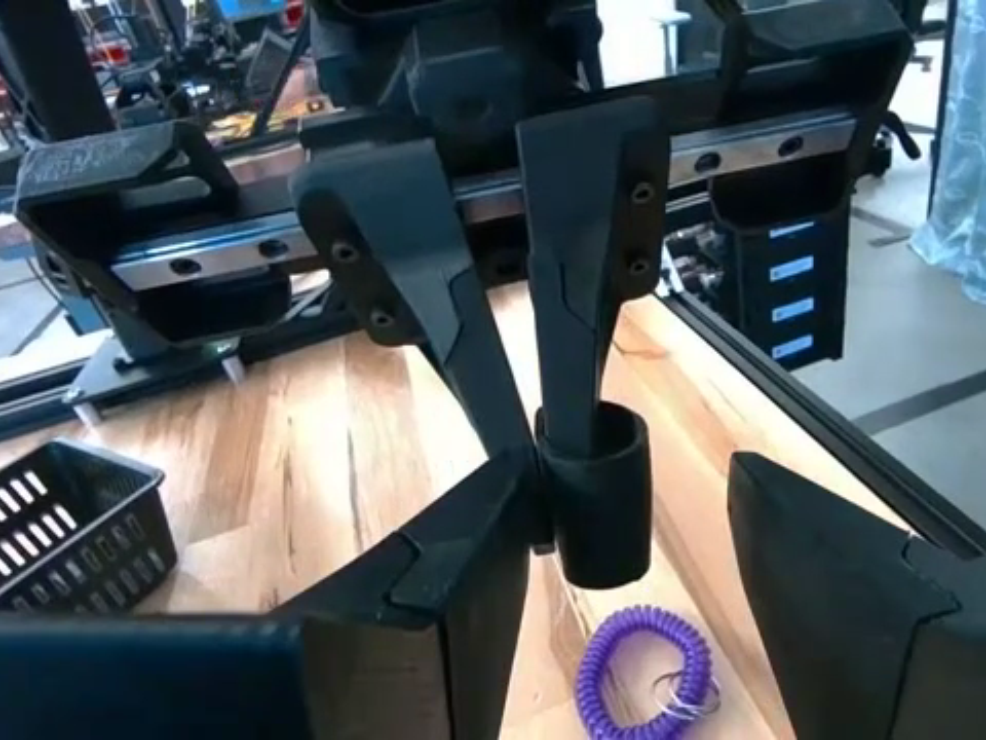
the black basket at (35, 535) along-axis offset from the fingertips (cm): 20.5
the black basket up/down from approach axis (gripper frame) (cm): down by 14.6
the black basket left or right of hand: left
